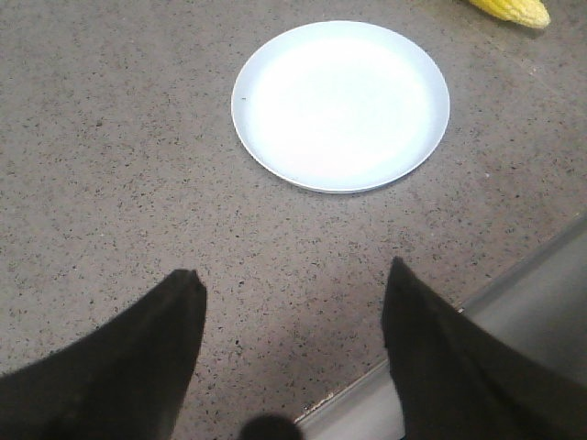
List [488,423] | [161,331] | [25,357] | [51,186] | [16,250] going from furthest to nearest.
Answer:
1. [51,186]
2. [16,250]
3. [25,357]
4. [161,331]
5. [488,423]

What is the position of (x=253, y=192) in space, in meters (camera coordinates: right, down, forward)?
(-0.033, -0.006, 0.363)

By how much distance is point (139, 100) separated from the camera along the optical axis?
1.365ft

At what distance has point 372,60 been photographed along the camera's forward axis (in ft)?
1.367

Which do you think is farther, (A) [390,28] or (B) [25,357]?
(A) [390,28]

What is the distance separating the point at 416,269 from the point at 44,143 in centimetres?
33.1

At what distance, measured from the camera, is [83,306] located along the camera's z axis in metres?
0.325

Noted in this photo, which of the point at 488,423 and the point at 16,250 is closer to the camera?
the point at 488,423

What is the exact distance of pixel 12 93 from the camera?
0.427 metres

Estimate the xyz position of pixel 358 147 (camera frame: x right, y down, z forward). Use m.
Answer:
(0.053, -0.044, 0.374)

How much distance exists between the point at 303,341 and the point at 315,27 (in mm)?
283

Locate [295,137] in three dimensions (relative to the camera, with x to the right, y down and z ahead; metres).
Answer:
(0.001, -0.053, 0.382)

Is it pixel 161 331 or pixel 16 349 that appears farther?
pixel 16 349

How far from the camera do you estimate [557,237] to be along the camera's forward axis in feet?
1.099

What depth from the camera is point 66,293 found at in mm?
331

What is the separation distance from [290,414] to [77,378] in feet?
0.806

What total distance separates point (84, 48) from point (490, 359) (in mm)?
481

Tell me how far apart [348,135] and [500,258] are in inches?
5.98

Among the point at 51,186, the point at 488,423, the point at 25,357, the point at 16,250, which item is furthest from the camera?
the point at 51,186

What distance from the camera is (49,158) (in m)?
0.389

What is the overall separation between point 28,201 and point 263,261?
201 millimetres

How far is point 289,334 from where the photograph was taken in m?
0.310

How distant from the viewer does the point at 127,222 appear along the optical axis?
356 mm
